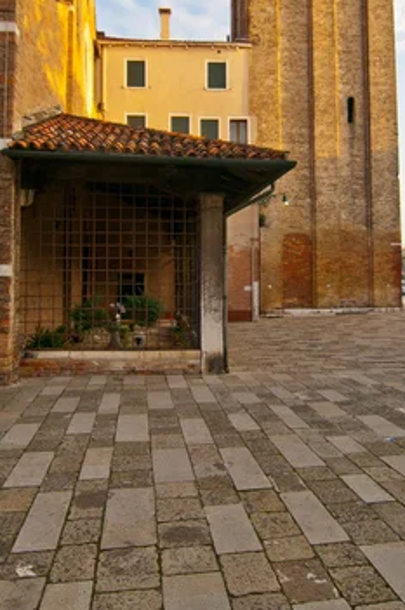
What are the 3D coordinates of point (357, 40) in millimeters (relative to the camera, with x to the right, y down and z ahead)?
(7022, -11986, 22417)

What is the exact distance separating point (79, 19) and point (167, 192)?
658 cm

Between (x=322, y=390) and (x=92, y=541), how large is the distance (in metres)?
4.50

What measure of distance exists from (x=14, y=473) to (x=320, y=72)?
72.7 ft

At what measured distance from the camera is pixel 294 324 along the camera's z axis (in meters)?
18.1

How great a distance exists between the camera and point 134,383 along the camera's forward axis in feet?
24.5

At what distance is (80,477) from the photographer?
4.10 metres

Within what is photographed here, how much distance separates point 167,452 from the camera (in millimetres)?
4626

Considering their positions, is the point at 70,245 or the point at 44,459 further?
the point at 70,245

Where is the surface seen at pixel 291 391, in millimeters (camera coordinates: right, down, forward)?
(1174, 1124, 6957)

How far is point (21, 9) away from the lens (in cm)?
728

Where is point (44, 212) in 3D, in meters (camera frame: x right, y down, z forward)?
(-2.80, -1.65, 9.23)

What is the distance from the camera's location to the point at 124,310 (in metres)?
10.1

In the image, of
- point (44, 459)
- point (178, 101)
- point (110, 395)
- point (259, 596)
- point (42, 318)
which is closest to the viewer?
point (259, 596)

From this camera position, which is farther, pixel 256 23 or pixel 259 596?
pixel 256 23

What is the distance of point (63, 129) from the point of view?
8.09m

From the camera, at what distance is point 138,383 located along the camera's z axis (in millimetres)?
7463

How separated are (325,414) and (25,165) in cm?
540

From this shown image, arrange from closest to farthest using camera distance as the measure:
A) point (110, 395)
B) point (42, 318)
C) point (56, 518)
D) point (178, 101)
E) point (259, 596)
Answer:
point (259, 596) < point (56, 518) < point (110, 395) < point (42, 318) < point (178, 101)

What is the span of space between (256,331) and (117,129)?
27.9 feet

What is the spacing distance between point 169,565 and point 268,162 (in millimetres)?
5642

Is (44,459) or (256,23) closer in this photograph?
(44,459)

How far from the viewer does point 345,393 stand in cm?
686
